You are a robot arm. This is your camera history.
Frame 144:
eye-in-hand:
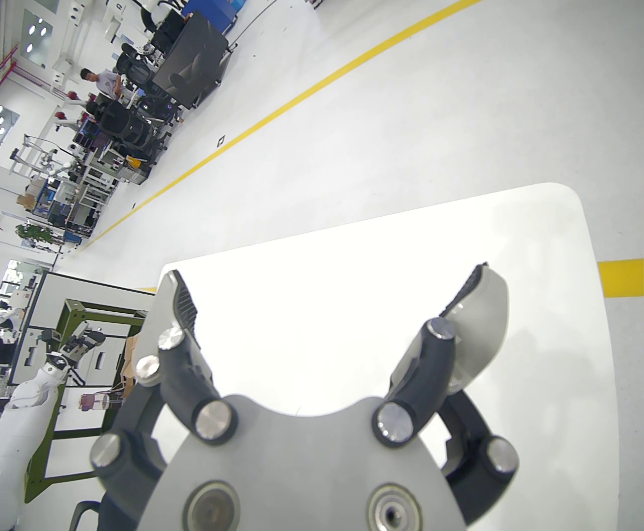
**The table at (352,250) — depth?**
1.2 ft

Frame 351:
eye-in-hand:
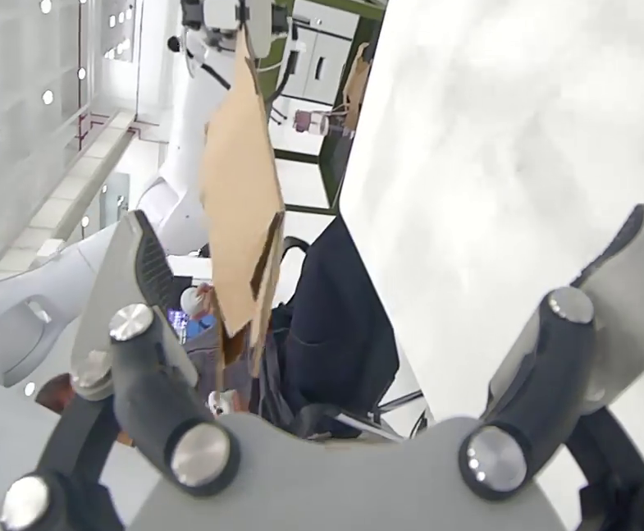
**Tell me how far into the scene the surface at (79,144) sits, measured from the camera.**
21.3 ft

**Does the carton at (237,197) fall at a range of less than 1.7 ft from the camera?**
yes

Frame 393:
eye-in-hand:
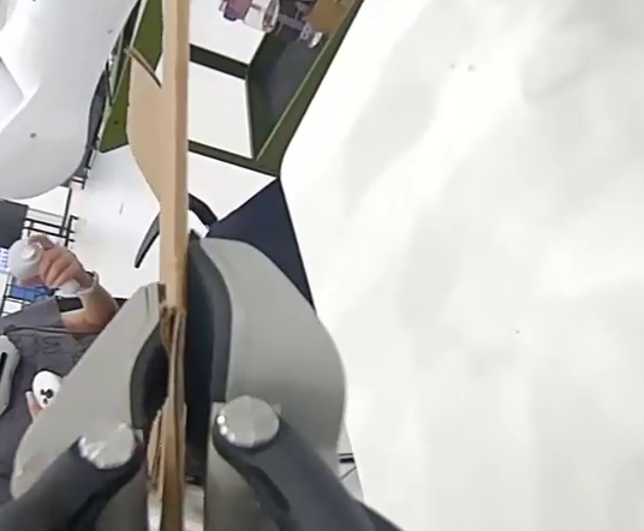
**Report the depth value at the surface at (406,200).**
1.6 ft

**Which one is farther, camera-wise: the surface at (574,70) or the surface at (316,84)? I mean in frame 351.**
the surface at (316,84)

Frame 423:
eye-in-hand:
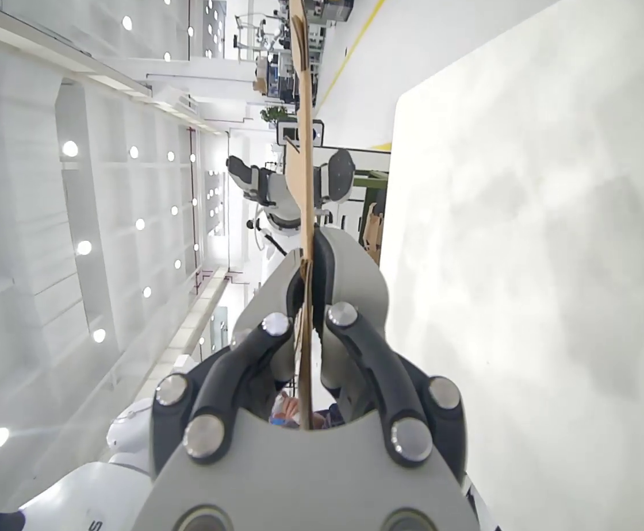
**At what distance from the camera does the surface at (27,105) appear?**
9.9 ft

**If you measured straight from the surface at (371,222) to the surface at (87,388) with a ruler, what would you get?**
18.6 ft

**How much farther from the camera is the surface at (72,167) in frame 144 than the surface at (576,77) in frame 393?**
12.0 ft

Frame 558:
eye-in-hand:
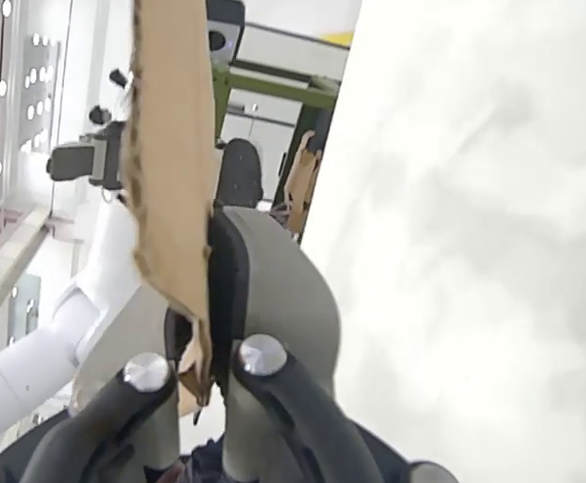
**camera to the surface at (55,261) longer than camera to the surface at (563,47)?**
yes

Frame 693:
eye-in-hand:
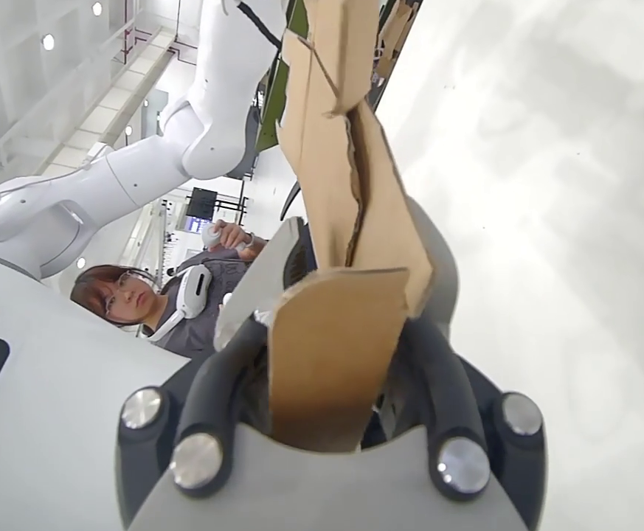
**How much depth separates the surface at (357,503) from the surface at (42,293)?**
1.1 ft

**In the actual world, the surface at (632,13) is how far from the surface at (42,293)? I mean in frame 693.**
2.0 ft

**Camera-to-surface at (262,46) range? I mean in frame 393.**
4.2 ft

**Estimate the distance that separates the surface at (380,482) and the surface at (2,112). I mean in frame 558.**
26.2 ft

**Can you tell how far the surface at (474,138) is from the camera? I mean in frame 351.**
1.3 ft

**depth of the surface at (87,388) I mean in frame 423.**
14.2 ft

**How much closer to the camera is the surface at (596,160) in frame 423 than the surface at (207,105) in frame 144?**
9.6 ft

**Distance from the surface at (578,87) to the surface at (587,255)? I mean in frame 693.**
0.5 ft

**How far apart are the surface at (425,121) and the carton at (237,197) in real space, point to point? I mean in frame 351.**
1.2 ft

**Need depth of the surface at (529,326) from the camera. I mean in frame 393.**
1.2 ft

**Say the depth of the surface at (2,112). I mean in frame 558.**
20.9 ft

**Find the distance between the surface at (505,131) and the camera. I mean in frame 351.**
1.1 ft

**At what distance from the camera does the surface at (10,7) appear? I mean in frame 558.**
19.7 ft

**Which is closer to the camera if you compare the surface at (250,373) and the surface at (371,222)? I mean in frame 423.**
the surface at (250,373)

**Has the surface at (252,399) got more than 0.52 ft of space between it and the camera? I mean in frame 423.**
no

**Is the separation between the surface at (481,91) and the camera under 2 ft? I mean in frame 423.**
yes

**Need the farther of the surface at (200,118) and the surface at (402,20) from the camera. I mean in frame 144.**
the surface at (200,118)

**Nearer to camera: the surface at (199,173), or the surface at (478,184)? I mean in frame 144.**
the surface at (478,184)

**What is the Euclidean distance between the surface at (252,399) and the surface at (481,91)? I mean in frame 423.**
1.5 ft

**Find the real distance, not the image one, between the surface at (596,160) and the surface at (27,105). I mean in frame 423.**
17.6 ft

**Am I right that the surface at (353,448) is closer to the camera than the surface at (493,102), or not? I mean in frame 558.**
yes

